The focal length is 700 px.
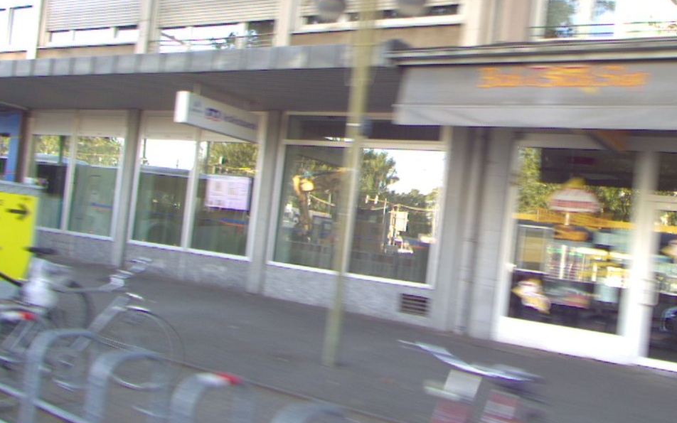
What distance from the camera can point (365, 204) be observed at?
1191 cm

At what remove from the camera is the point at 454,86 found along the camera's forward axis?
311 inches

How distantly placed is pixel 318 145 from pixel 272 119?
3.70 feet

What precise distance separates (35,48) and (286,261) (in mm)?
8423

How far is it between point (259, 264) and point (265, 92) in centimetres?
298

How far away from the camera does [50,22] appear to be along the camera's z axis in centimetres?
1700

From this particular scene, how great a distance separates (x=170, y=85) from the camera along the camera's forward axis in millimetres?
11655

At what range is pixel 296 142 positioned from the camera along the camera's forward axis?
12.3 metres

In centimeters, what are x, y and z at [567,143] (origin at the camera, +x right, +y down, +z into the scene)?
(313, -90, 930)

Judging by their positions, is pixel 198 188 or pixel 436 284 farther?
pixel 198 188

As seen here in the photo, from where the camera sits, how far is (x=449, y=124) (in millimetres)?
7816

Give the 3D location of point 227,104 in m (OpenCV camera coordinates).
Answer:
(-1.86, -1.75, 12.56)

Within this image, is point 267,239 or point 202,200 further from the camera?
point 202,200

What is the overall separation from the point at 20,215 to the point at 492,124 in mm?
5227

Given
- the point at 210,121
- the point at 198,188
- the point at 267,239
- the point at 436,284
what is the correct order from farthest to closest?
1. the point at 198,188
2. the point at 267,239
3. the point at 210,121
4. the point at 436,284

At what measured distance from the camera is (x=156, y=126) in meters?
14.4

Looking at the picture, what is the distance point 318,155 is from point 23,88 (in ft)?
18.7

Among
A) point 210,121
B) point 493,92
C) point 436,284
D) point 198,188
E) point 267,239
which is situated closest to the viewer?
point 493,92

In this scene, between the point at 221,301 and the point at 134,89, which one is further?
the point at 134,89

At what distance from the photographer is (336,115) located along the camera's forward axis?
465 inches

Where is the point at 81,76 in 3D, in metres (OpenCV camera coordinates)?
(-4.05, -2.06, 12.04)

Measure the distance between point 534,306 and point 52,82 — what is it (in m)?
9.01

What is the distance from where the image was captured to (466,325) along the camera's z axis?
32.8 ft
